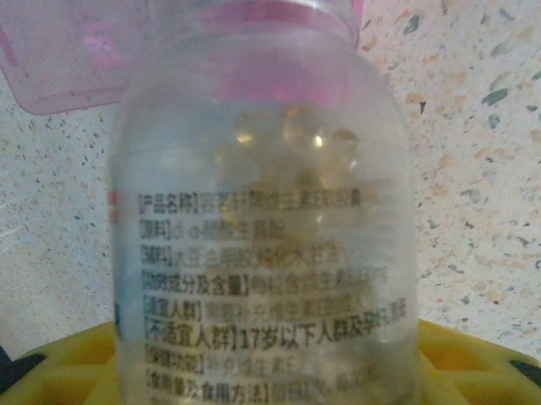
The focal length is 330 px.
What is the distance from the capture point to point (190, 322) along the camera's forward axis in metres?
0.047

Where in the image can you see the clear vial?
(262,211)

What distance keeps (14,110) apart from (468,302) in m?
0.215

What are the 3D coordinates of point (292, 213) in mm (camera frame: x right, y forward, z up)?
(3, 49, -2)

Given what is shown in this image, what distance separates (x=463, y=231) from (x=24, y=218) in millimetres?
253

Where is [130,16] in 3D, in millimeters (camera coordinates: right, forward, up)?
(-47, 108, 62)

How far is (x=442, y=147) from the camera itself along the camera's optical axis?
89 millimetres

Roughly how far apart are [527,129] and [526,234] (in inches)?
1.21

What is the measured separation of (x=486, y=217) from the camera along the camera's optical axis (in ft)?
0.306

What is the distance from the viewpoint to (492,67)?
0.248ft

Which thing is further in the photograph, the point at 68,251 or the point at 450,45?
the point at 68,251

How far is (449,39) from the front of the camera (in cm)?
7.6

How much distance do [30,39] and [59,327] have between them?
0.874 ft

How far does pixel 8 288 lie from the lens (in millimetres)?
306

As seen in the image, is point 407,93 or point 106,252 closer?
point 407,93

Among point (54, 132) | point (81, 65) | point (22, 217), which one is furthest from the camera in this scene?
point (22, 217)

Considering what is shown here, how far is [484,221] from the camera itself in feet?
0.309

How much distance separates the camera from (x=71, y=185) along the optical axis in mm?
173
